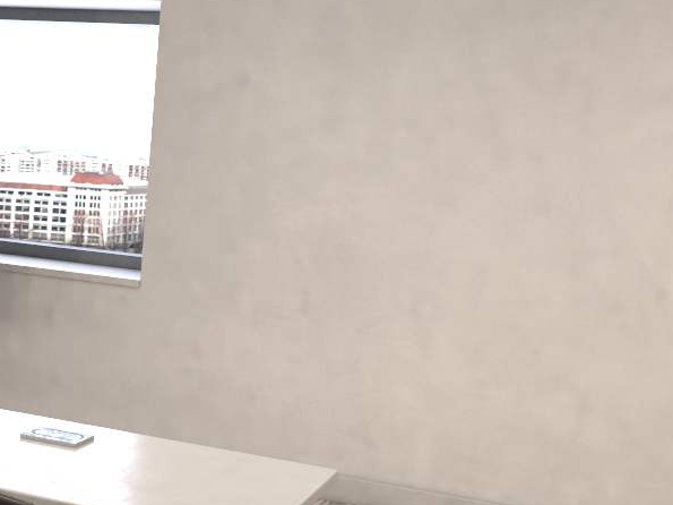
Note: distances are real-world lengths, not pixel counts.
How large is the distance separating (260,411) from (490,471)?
3.70ft

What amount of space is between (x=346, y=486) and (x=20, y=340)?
191 centimetres

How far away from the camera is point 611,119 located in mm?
4376

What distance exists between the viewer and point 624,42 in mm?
4337

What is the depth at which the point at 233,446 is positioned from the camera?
5002 millimetres

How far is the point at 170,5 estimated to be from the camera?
16.3ft

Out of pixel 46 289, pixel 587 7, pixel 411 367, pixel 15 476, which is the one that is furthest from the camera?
pixel 46 289

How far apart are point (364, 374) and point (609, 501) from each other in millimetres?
1204

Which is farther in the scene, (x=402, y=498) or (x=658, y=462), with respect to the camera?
(x=402, y=498)

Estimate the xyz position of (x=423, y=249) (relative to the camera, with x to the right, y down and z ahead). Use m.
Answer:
(0.40, -0.01, 4.66)

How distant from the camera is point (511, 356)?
15.0 feet

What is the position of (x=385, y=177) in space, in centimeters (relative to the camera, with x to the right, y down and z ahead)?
(23, -35, 469)

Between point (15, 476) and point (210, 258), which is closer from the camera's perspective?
point (15, 476)

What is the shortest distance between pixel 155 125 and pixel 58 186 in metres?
0.99

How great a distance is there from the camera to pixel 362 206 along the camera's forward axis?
4731mm

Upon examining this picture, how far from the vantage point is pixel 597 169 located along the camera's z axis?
4.41 metres

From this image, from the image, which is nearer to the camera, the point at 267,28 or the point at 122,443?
the point at 122,443

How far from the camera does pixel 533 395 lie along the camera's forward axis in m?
4.55

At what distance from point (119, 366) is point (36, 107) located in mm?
1639

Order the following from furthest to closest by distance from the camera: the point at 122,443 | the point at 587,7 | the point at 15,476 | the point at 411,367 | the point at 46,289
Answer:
the point at 46,289
the point at 411,367
the point at 587,7
the point at 122,443
the point at 15,476

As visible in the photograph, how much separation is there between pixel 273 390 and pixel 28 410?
1396mm

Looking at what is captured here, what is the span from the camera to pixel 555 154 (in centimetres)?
446

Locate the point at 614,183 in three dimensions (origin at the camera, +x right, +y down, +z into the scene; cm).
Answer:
(121, -30, 439)
